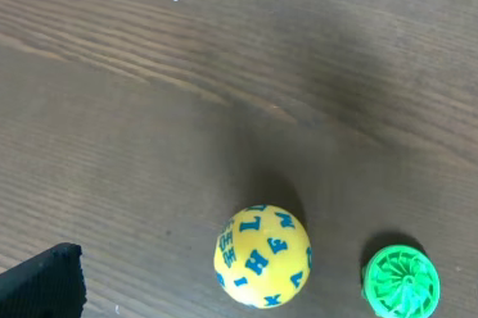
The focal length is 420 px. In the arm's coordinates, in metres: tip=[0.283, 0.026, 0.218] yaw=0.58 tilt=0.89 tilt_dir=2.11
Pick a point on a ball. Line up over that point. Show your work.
Ball: at (264, 245)
Where the gripper would land: (259, 294)
Offset right in the picture ≈ 0.002 m
Offset up in the picture ≈ 0.027 m
Picture right, in the arm's axes = (cos(yaw), sin(yaw)) = (cos(0.58), sin(0.58)) = (0.836, 0.548)
Picture up, in the arm's axes = (-sin(yaw), cos(yaw)) = (-0.548, 0.836)
Move = offset right · picture right + offset up · picture up = 0.002 · (0.836, 0.548) + 0.027 · (-0.548, 0.836) = (-0.013, 0.024) m
Target = tip + move = (0.283, 0.026) + (-0.013, 0.024) = (0.270, 0.050) m
Distance to move = √((-0.013)² + 0.024²) = 0.027 m
Already lined up (within 0.02 m)? 0.027 ≥ 0.02, so no
